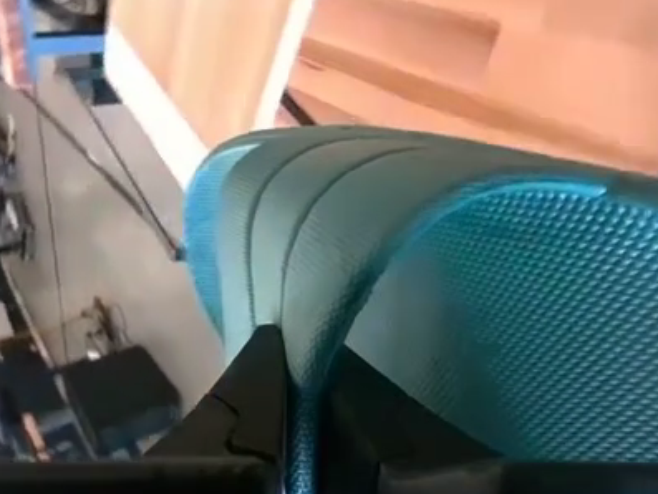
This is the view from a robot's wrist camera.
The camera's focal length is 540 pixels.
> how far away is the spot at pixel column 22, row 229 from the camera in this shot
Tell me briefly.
Roughly 521.5 cm.
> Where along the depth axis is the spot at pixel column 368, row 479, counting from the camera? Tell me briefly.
Roughly 6.4 cm from the viewpoint.
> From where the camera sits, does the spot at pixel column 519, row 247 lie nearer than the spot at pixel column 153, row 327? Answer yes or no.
yes
